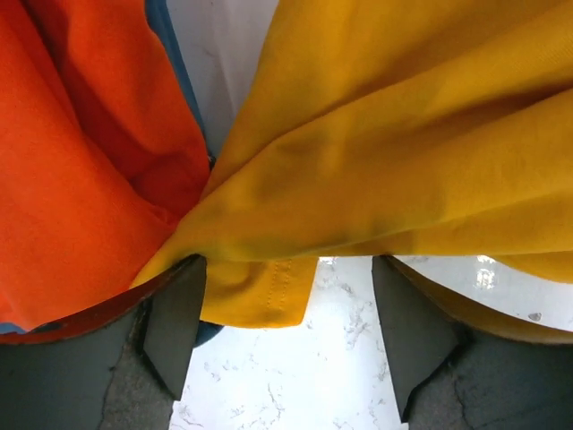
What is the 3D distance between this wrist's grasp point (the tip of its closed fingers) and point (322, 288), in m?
0.040

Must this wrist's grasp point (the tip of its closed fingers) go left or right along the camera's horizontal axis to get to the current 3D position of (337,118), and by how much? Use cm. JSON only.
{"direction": "right", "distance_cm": 1.8}

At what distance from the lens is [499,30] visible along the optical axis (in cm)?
11.0

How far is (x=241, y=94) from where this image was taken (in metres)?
0.150

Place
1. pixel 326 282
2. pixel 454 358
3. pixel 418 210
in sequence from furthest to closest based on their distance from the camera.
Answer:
pixel 326 282 > pixel 418 210 > pixel 454 358

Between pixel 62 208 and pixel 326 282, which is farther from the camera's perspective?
pixel 326 282

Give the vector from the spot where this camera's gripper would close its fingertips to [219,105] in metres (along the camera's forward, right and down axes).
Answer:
(0.004, -0.030, -0.067)

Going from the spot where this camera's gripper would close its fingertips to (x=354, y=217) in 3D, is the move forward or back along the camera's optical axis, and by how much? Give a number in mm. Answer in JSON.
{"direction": "back", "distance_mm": 28}

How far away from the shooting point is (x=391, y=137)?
12.2 centimetres

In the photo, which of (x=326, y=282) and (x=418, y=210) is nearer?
(x=418, y=210)

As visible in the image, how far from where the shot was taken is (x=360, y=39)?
0.120 m

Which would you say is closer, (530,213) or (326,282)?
(530,213)

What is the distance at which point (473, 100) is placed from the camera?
108mm

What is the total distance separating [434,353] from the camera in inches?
3.17

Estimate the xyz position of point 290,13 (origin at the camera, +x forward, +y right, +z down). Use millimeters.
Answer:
(112, 0, -65)

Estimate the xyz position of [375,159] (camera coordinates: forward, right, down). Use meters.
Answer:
(0.125, 0.030, -0.020)

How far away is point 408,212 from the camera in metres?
0.116

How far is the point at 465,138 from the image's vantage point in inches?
4.32

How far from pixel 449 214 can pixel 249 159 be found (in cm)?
7.4

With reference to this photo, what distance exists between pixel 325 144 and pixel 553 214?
8.1 cm

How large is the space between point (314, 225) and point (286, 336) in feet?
0.317

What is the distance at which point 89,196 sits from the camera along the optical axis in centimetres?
10.5

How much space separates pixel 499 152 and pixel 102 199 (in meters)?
0.121

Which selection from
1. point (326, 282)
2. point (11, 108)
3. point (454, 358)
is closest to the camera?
point (454, 358)

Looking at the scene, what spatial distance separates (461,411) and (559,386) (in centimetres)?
2.7

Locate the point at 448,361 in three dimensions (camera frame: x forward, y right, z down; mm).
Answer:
(74, 33, 31)

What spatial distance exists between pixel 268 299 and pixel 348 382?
3.01 inches
